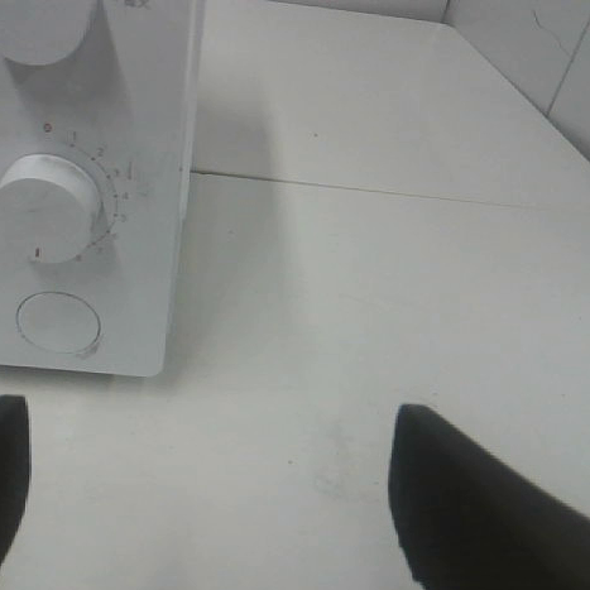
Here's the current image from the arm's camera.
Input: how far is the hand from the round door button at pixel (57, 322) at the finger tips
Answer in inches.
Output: approximately 6.5 in
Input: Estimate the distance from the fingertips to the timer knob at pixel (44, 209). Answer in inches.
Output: approximately 5.1 in
